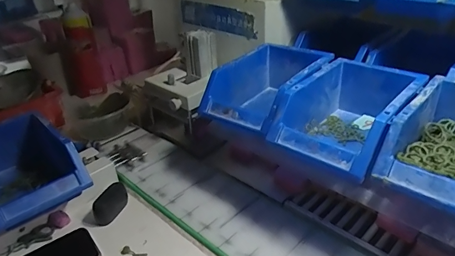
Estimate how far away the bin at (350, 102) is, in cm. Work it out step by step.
Opposite edges: (382, 67), (310, 177)
True span ≈ 16.2 cm
Span in the image = √((382 - 310)² + (177 - 67)²) = 131 px
Focal length ≈ 360 px
Distance = focal length · true span / span in the image = 360 · 16.2 / 131 = 44.5 cm
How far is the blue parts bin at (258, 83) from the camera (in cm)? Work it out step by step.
Opposite edges: (198, 112), (333, 55)
True span ≈ 21.6 cm
Span in the image = √((333 - 198)² + (112 - 55)²) = 147 px
Distance = focal length · true span / span in the image = 360 · 21.6 / 147 = 52.9 cm
